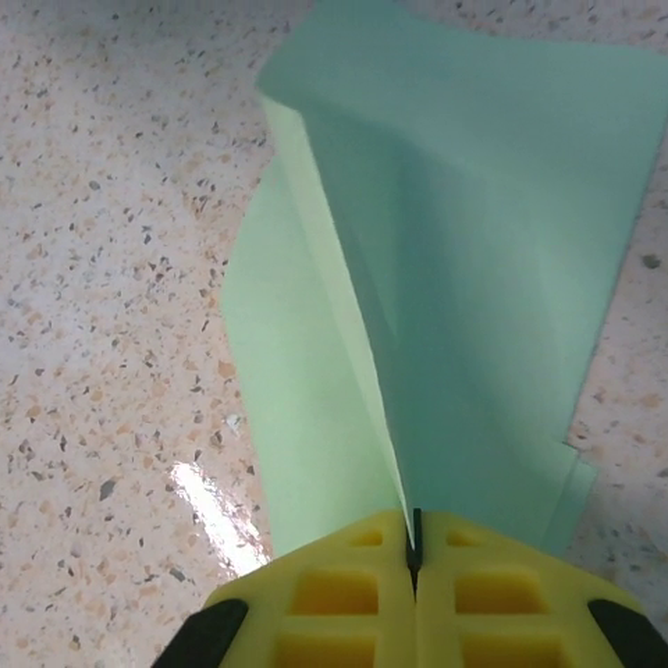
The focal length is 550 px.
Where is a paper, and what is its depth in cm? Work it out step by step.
Pixel: (457, 177)
Endpoints: (234, 257), (601, 326)
Span in pixels = √((601 - 234)² + (326 - 257)²) = 373 px
Physical span ≈ 9.2 cm
Distance from the camera = focal length · physical span / span in pixels = 550 · 9.2 / 373 = 13.6 cm
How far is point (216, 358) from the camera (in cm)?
13.5
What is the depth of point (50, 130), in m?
0.173
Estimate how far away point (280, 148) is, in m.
0.150
